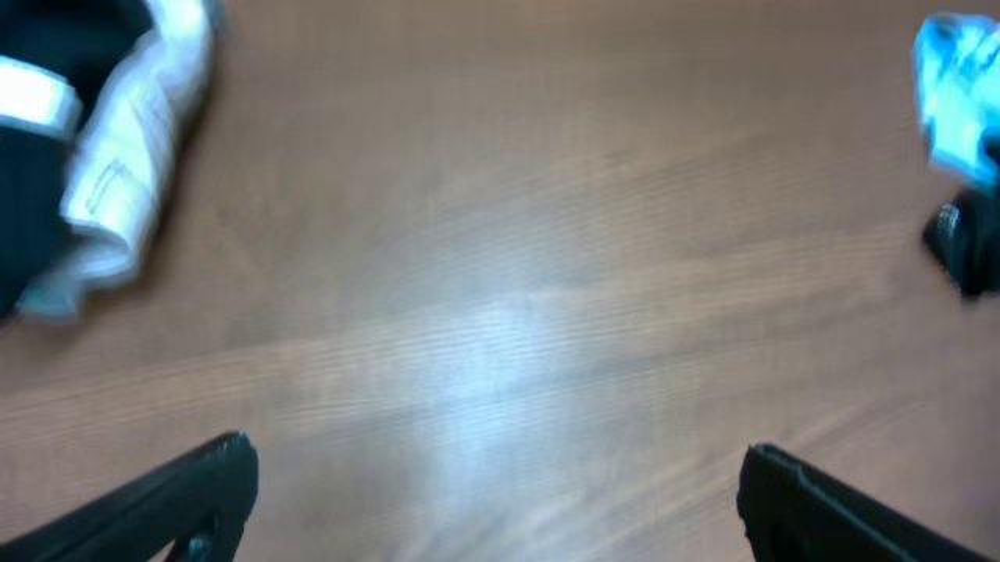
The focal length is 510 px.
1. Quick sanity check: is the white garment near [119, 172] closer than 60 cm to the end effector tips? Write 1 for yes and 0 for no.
1
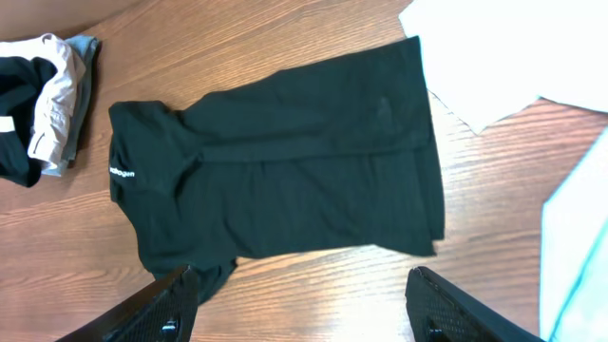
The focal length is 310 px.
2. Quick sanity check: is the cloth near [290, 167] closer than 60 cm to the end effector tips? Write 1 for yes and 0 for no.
1
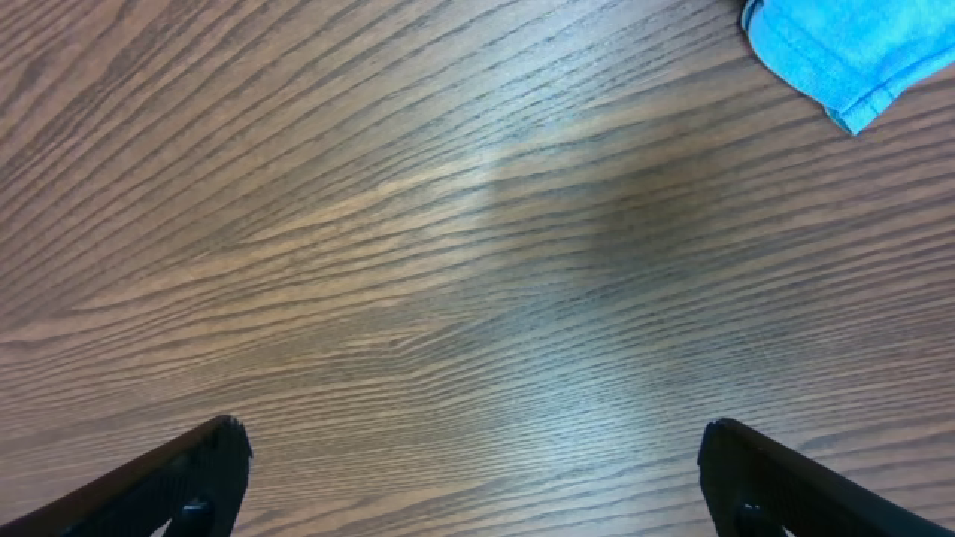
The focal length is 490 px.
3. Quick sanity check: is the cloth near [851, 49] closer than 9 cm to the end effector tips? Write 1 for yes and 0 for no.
0
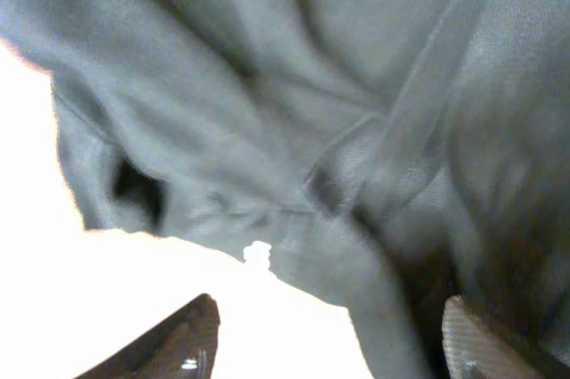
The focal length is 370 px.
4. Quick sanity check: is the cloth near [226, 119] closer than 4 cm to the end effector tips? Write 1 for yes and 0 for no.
0
